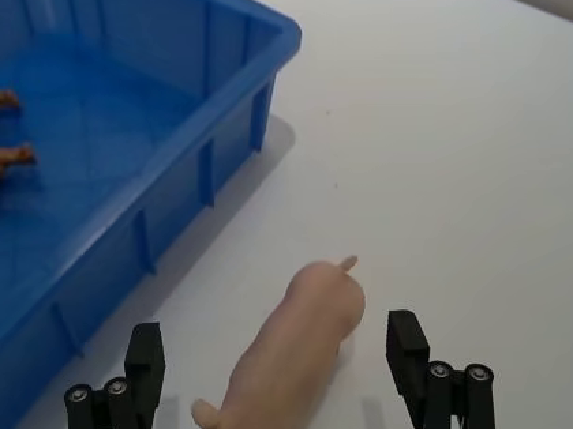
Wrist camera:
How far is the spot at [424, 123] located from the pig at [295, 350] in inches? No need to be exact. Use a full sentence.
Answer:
The Euclidean distance from the spot at [424, 123] to the pig at [295, 350] measures 8 in.
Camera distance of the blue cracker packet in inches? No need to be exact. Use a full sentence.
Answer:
There isn't a blue cracker packet in this view.
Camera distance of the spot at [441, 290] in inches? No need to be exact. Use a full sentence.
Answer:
The spot at [441, 290] is at a depth of 10 in.
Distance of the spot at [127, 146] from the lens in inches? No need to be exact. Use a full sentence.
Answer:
The spot at [127, 146] appears at a camera distance of 11 in.
